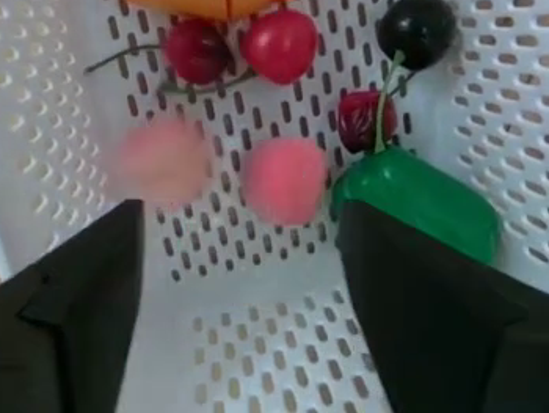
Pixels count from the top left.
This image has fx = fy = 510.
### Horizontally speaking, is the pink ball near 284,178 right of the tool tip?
yes

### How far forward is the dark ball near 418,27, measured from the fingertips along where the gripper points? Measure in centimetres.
7.2 centimetres

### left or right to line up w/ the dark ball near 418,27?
right

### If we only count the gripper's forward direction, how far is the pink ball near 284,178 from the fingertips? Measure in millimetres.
59 millimetres

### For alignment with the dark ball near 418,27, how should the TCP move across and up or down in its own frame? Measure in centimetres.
5.9 centimetres to the right, then 3.3 centimetres up

